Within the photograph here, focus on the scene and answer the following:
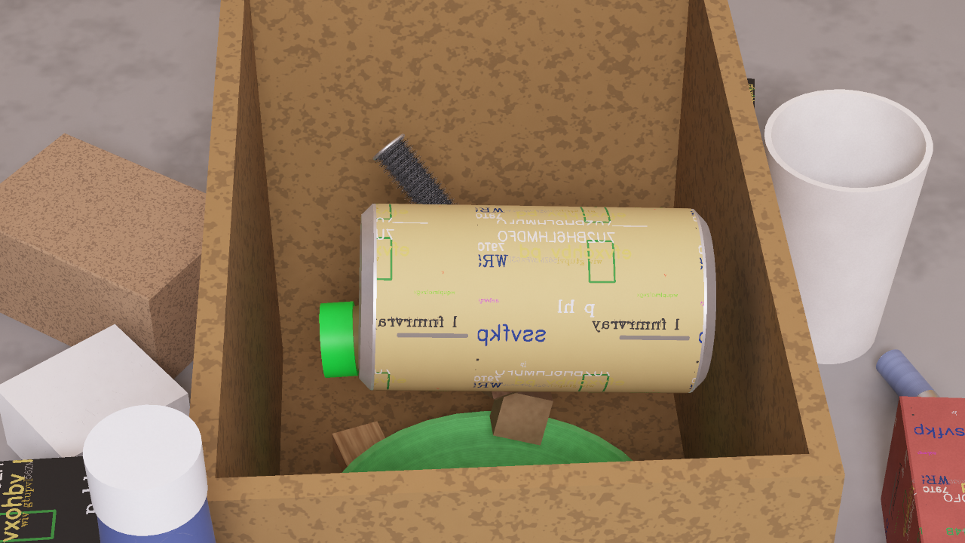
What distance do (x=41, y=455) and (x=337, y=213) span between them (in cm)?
16.8

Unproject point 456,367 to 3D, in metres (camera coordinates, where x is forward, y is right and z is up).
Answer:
(0.713, -0.009, -0.033)

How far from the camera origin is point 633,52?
2.878 feet

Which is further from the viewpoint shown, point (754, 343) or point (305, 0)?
point (305, 0)

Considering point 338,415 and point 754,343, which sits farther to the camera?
point 338,415

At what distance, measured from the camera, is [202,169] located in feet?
3.582

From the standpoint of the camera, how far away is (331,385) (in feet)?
3.169

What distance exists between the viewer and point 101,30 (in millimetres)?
1187

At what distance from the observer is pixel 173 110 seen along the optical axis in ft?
3.708

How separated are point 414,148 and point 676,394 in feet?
0.551

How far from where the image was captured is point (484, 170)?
0.915 meters

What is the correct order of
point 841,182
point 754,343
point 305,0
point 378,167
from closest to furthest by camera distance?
1. point 754,343
2. point 305,0
3. point 378,167
4. point 841,182

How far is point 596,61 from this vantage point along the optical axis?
34.62 inches

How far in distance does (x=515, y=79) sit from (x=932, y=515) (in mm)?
251

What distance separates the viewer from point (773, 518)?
640 millimetres

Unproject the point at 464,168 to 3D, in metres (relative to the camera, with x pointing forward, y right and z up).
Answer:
(0.914, -0.008, 0.045)

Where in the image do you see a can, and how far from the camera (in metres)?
[535, 299], 0.705 metres

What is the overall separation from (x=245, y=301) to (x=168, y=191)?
23.1 centimetres

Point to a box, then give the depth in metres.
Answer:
[102,250], 0.955 metres
